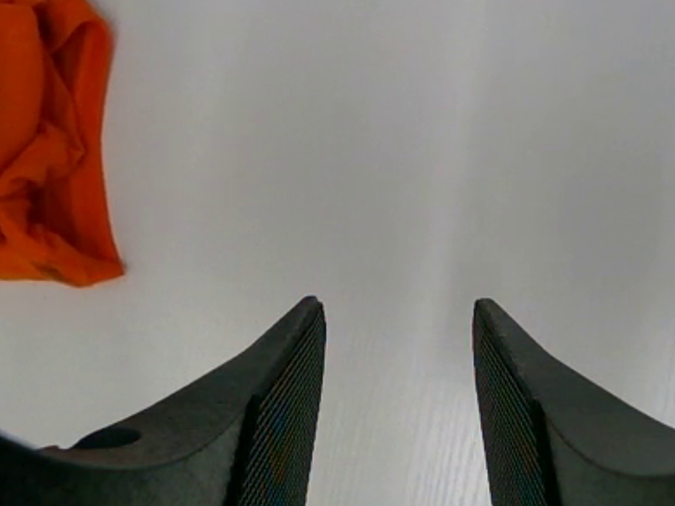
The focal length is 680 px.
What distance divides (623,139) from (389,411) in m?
0.18

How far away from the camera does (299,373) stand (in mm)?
115

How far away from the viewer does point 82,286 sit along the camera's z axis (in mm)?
376

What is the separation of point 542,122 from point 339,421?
18.1 centimetres

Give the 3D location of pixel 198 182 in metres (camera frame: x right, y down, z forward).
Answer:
(-0.074, -0.038, 0.373)

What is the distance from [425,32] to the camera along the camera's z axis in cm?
34.3

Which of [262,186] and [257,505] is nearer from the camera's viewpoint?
[257,505]

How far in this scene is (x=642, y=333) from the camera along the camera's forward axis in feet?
1.01

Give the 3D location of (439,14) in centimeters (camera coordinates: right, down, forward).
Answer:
(5.3, -12.2, 34.1)

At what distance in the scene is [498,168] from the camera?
1.081 feet

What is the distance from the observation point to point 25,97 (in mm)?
370

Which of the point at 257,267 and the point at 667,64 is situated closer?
the point at 667,64

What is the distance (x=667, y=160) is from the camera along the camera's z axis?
30.7 cm

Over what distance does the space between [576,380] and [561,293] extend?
234 mm

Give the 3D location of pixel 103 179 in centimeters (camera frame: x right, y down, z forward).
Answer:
(-12.8, -4.1, 38.9)

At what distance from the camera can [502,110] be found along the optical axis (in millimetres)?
330

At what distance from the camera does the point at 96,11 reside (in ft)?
1.30

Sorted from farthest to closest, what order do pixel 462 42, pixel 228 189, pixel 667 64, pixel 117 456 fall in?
pixel 228 189 > pixel 462 42 > pixel 667 64 > pixel 117 456

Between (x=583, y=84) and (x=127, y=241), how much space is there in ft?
0.83

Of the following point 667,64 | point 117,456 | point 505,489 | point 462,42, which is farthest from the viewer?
point 462,42

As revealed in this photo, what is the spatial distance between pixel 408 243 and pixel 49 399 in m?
0.22

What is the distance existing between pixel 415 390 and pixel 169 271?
146mm
